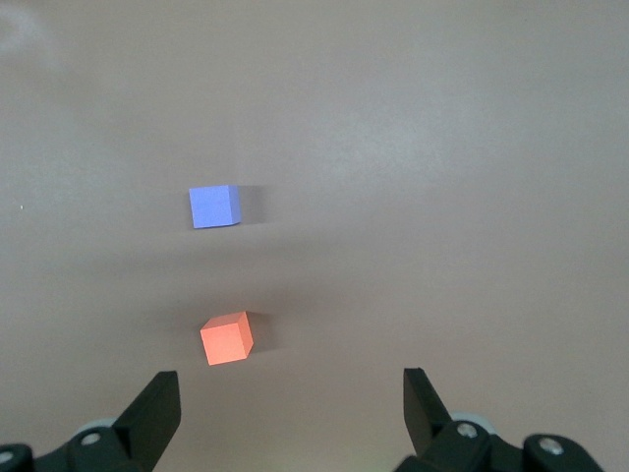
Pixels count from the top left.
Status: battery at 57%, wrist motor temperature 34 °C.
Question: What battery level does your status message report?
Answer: The battery is at 57%.

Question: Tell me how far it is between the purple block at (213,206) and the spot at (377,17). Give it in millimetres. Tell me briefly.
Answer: Looks like 384 mm.

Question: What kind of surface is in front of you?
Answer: A plain, smooth grey surface

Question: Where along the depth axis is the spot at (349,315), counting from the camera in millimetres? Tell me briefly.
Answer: 648 mm from the camera.

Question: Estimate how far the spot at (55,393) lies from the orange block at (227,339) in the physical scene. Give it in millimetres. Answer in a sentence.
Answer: It's about 367 mm.

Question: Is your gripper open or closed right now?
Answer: My gripper is open.

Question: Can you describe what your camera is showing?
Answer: Two small blocks, one blue and one orange, sit on a plain grey surface, with black gripper fingers at the bottom corners of the view.

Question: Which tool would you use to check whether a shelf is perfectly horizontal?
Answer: A spirit level

